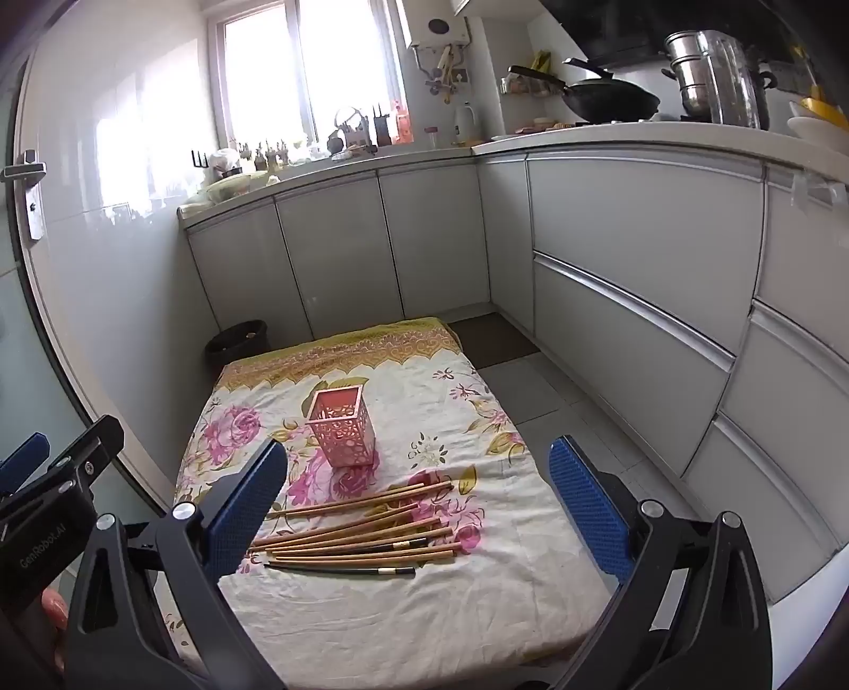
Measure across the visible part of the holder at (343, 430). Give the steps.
Actual size: about 12.7 cm
Edge pixels: (332, 388), (350, 468)
Size in the image = sqrt((350 - 332)^2 + (468 - 388)^2) = 82 px
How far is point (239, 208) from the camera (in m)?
1.032
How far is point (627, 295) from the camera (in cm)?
62.3
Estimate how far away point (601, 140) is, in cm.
49.9
